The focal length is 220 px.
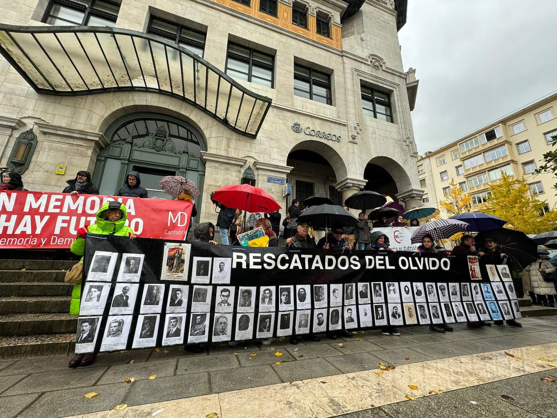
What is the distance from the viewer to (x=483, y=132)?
35125 mm

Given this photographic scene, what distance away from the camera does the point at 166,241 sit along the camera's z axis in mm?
3371

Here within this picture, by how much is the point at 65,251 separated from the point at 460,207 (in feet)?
98.4

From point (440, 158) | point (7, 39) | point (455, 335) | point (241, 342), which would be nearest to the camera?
point (241, 342)

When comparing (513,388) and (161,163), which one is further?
(161,163)

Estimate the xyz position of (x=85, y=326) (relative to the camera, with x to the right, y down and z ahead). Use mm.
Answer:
(-2471, 1512, 2787)

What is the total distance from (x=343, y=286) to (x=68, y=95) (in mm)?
11217

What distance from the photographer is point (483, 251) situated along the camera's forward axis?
6.20m

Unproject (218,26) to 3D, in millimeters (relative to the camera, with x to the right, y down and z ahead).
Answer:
(-2920, -8907, 10617)

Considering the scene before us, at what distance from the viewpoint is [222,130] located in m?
9.34

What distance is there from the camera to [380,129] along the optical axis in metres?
12.9

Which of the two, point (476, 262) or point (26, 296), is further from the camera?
point (476, 262)

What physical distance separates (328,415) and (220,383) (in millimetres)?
1219

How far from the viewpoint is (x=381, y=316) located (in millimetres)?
4234

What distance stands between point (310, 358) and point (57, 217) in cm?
653

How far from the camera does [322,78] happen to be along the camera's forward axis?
13.0 metres

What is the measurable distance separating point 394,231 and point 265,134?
22.9ft

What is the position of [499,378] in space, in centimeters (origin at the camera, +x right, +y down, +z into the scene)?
(268, 207, 264)

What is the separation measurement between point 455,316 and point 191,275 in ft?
17.9

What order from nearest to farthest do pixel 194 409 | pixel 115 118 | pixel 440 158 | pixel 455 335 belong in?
1. pixel 194 409
2. pixel 455 335
3. pixel 115 118
4. pixel 440 158

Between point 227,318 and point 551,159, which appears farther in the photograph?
point 551,159

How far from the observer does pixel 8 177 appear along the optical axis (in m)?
5.32

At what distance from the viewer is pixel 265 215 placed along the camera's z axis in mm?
7973
